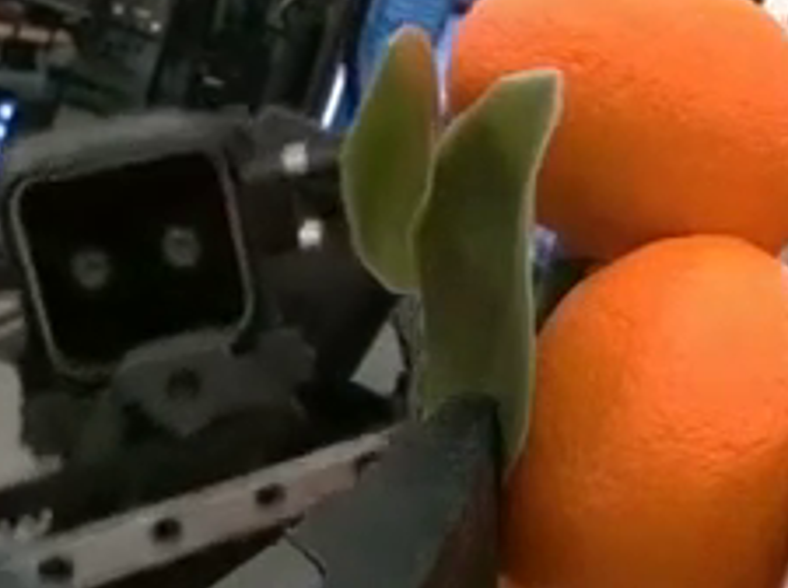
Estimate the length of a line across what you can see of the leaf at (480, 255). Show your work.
True size ≈ 2.8 cm
Opposite edges: (467, 392), (497, 82)
Size in pixels = √((497 − 467)² + (392 − 82)²) = 311 px
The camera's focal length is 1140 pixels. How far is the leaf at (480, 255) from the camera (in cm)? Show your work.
Depth = focal length × true size ÷ size in pixels = 1140 × 2.8 ÷ 311 = 10.3 cm
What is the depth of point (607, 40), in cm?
10.6
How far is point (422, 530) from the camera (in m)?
0.078
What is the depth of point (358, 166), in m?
0.110
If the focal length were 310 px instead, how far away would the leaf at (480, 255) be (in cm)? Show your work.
Depth = focal length × true size ÷ size in pixels = 310 × 2.8 ÷ 311 = 2.8 cm
